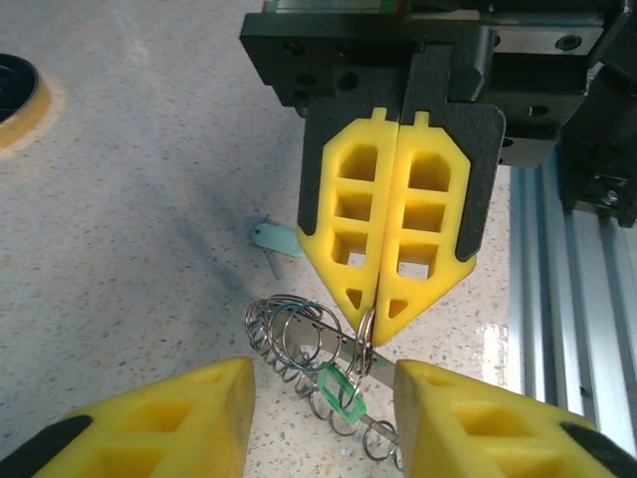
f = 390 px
the pale-headed key seen at [274, 239] depth (from camera)	12.5 inches
the metal rail seen at [567, 299] distance to camera	11.6 inches
the spot at [138, 221] depth estimate	12.9 inches
distance camera to the spot at [563, 22]	3.8 inches
